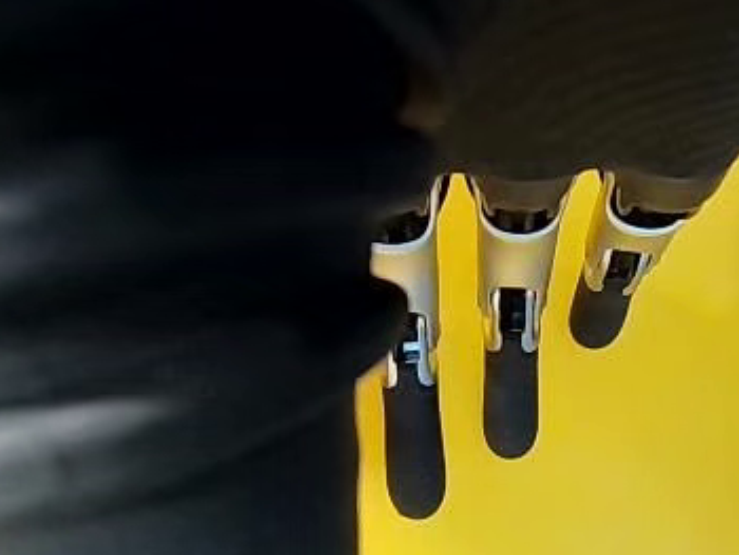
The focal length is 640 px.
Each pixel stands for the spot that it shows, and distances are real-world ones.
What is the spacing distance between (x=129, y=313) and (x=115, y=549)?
0.067 feet

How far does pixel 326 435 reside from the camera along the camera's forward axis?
0.063m

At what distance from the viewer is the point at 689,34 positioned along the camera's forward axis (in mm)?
64

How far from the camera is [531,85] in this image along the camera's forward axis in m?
0.067

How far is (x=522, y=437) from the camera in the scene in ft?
0.506

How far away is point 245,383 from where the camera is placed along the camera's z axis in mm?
57

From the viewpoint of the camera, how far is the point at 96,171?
0.049m

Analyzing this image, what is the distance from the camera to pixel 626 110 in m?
0.071

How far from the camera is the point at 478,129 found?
0.073 metres

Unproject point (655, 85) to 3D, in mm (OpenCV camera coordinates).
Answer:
(30, -20, 69)

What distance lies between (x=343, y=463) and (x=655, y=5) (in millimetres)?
53

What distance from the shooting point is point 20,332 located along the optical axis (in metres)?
0.054

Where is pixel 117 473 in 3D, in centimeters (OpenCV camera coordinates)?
(-2.1, 1.6, 5.4)

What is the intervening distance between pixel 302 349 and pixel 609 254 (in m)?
0.089

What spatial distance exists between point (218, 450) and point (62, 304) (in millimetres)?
16

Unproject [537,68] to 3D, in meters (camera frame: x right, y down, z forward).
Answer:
(0.016, -0.020, 0.064)

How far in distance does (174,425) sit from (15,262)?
16 millimetres
